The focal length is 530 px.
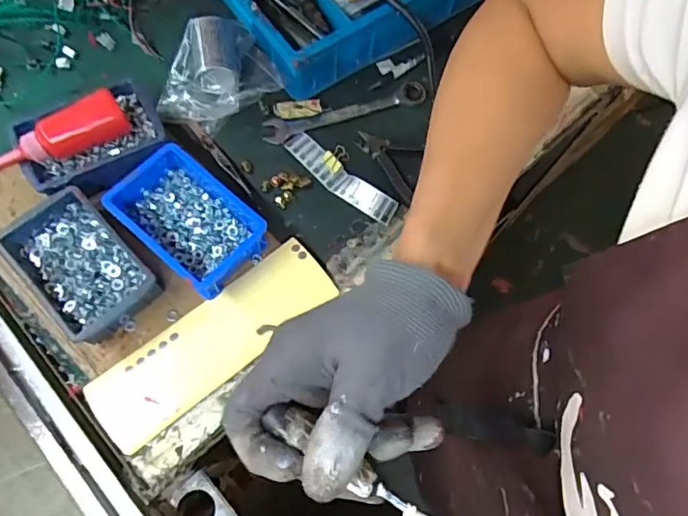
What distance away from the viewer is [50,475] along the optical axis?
1.731ft

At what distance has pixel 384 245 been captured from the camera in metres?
0.60

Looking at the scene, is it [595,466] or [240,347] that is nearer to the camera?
[595,466]

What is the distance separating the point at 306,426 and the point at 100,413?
0.37 metres

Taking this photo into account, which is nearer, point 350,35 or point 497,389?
point 497,389

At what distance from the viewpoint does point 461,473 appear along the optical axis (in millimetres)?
488

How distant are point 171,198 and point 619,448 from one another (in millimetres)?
509

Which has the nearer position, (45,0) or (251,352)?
(251,352)

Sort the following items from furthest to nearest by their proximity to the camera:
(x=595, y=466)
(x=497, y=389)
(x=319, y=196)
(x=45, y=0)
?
(x=45, y=0) > (x=319, y=196) > (x=497, y=389) > (x=595, y=466)

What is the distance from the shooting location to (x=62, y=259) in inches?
21.70

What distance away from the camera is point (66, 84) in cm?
65.2

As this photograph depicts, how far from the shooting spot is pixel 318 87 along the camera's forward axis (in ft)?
2.18

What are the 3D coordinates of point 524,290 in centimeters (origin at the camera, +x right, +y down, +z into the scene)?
(48.8, 8.7, 140.5)

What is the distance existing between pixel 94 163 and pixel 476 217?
1.465 feet

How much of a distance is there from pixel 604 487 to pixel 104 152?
1.856 feet

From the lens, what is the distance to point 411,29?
631mm

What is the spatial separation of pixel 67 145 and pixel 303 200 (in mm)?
251

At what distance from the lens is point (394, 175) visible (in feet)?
2.02

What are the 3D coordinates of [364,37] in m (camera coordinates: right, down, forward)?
(0.024, -0.259, 0.619)

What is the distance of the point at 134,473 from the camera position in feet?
1.68

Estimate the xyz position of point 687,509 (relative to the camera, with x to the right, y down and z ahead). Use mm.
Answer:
(117, 85, 174)

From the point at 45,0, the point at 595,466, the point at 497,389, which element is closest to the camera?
the point at 595,466

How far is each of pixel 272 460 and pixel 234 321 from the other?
13.53 inches
